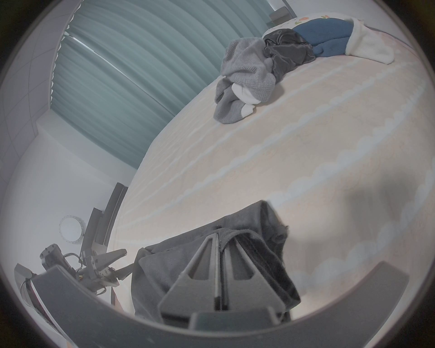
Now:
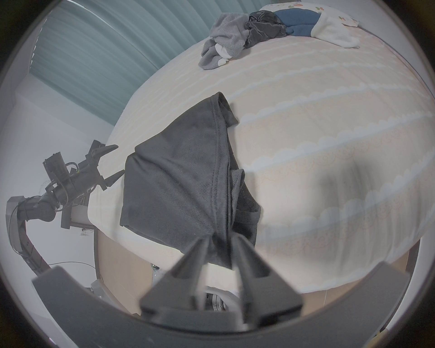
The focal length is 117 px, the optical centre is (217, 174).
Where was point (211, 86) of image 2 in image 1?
[240, 159]
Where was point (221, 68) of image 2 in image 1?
[248, 122]
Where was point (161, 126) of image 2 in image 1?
[173, 216]
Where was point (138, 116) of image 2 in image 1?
[151, 177]
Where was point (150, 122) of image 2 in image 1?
[161, 199]
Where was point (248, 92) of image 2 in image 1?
[324, 192]
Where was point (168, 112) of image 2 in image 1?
[180, 194]
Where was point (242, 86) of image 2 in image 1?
[304, 171]
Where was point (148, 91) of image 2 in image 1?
[163, 144]
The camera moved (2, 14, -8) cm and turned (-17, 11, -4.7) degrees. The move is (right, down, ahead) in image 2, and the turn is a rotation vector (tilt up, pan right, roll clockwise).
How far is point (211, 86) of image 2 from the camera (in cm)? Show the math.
Same point in image 1: (240, 159)
Lens distortion: too large to triangulate
Depth by eye ≈ 23.8 cm
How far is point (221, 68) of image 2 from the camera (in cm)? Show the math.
Same point in image 1: (248, 122)
Lens distortion: too large to triangulate
Depth by eye ≈ 25.1 cm
